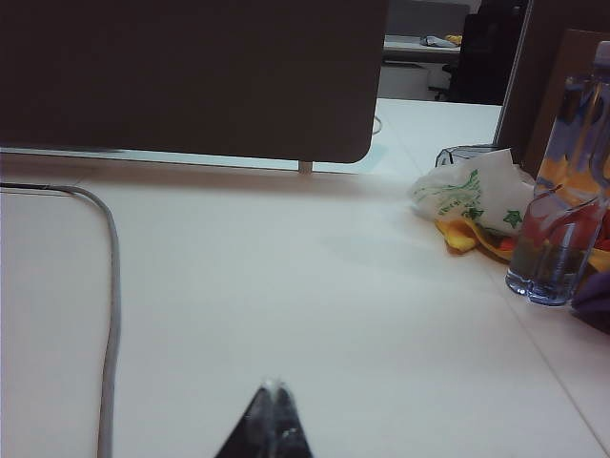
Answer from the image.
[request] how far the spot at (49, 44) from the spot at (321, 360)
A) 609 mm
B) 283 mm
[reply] A)
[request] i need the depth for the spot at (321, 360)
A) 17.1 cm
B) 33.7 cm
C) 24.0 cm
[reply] B)
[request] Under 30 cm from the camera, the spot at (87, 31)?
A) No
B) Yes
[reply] A)
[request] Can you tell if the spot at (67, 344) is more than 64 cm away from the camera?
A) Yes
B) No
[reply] B)
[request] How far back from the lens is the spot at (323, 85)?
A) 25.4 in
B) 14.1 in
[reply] A)
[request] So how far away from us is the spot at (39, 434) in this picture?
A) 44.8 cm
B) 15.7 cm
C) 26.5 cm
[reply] C)
